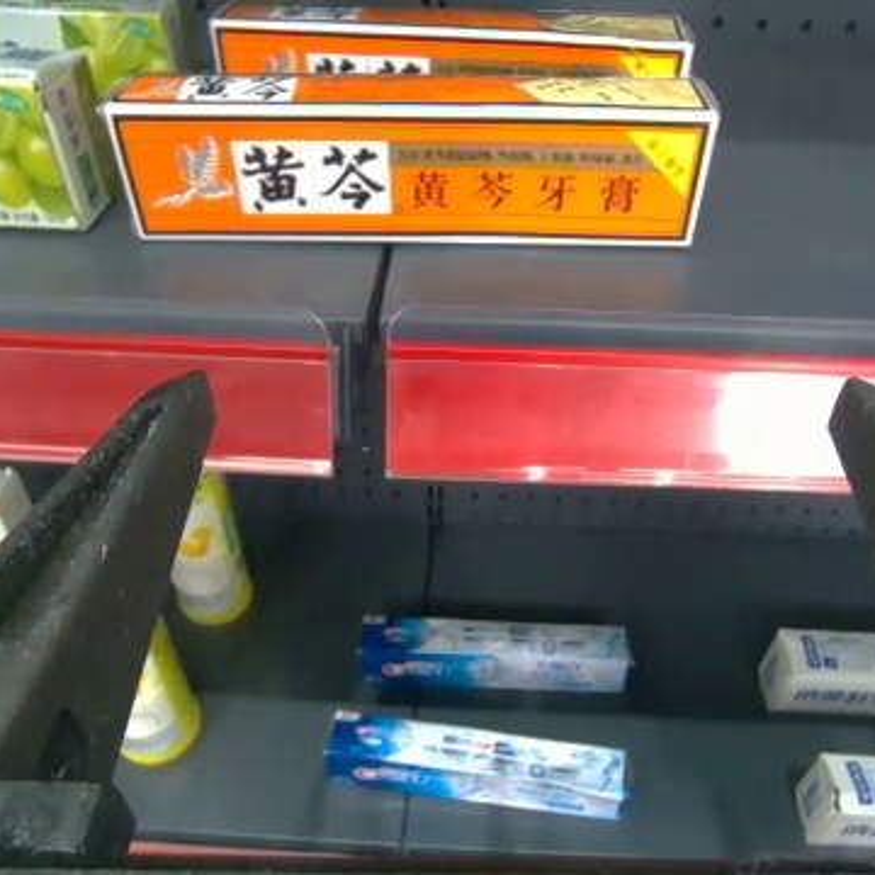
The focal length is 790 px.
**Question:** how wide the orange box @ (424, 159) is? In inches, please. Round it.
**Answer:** I'd put it at 2 in.

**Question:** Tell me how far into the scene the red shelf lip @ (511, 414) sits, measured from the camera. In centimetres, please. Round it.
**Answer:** It's 24 cm away.

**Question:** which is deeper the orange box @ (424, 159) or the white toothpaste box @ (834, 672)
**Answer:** the white toothpaste box

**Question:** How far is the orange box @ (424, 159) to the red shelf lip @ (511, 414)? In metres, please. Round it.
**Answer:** Close to 0.09 m.

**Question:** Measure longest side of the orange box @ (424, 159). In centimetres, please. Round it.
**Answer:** Approximately 19 cm.

